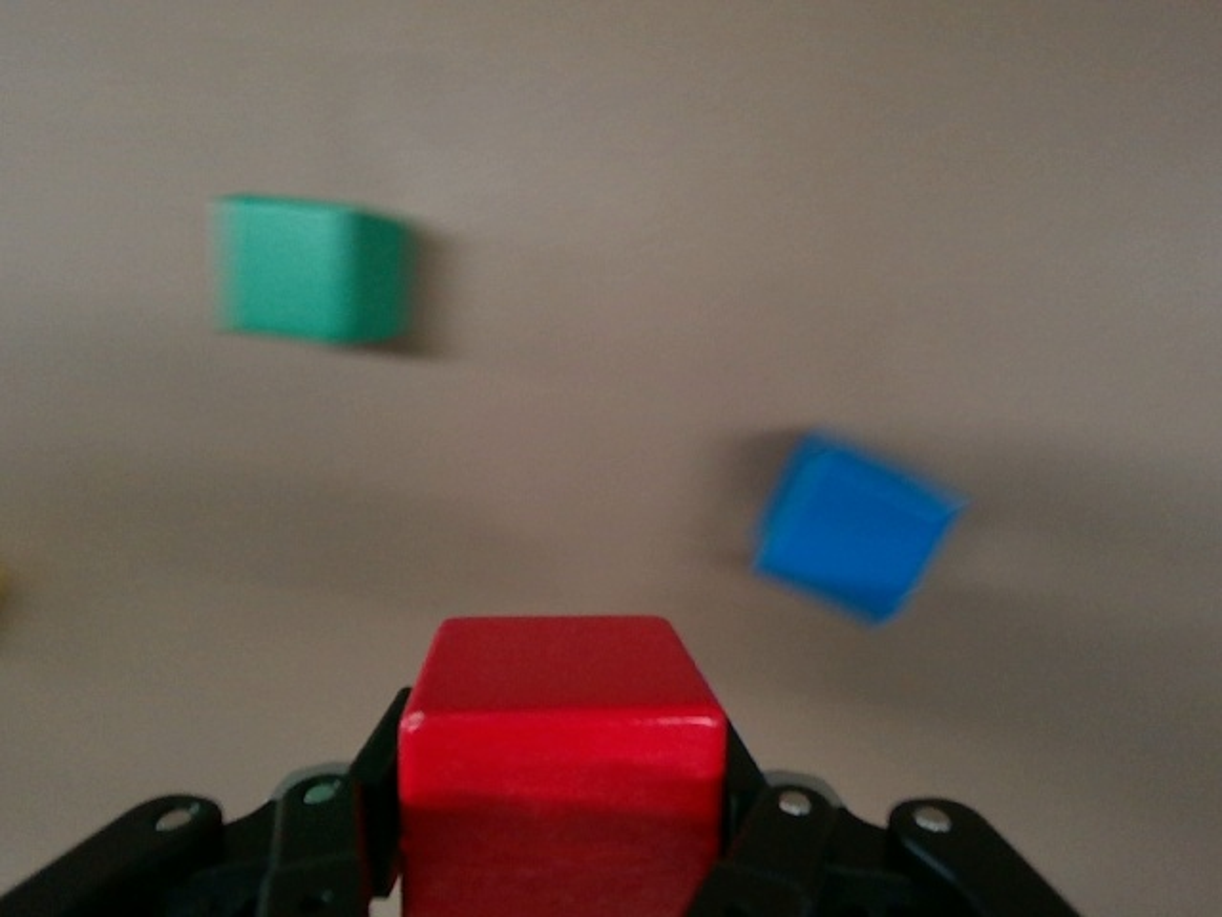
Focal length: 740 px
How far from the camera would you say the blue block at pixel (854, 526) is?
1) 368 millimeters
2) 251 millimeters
2) 251 millimeters
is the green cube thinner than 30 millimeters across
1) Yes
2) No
2) No
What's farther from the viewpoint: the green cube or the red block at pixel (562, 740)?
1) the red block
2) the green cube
2) the green cube
